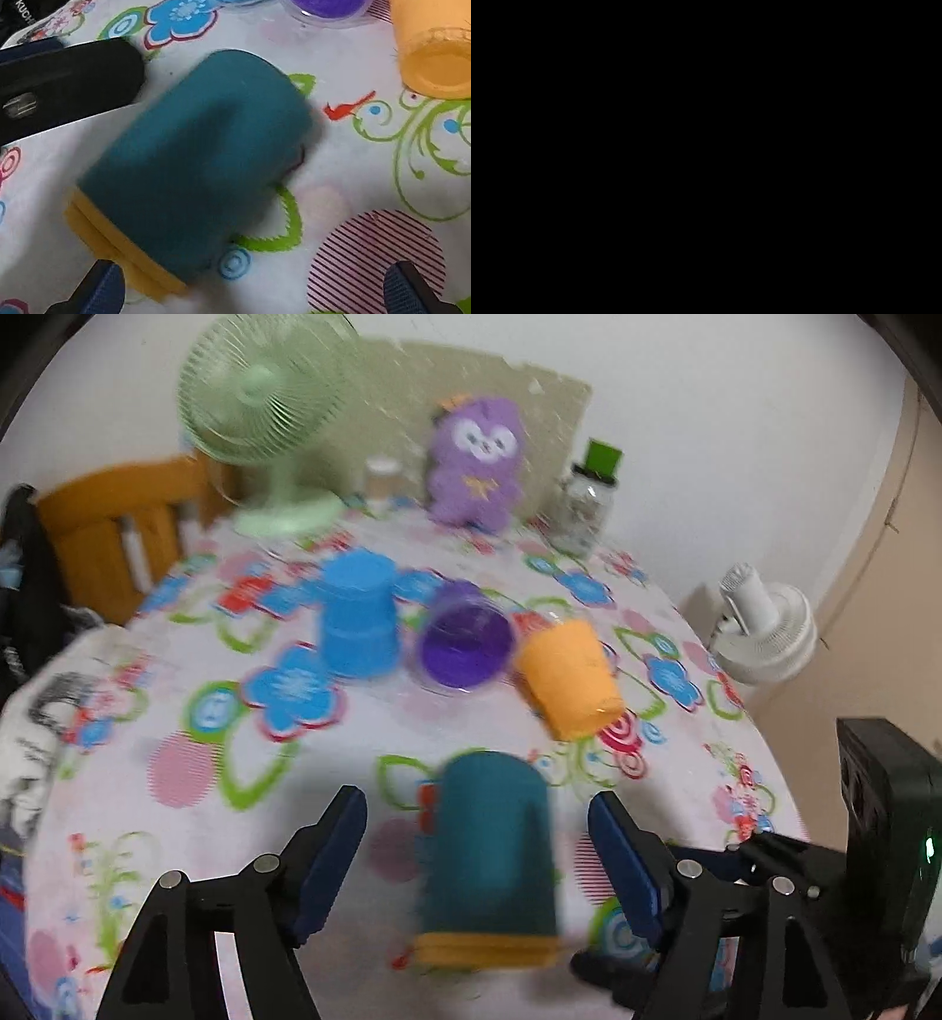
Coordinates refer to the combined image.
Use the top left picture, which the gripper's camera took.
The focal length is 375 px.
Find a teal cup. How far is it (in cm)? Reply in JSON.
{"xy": [190, 162], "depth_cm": 14.4}
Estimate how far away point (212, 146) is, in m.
0.147
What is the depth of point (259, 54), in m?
0.238
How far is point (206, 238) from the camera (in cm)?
14.9
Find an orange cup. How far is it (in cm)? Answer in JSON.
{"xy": [441, 16], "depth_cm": 14.4}
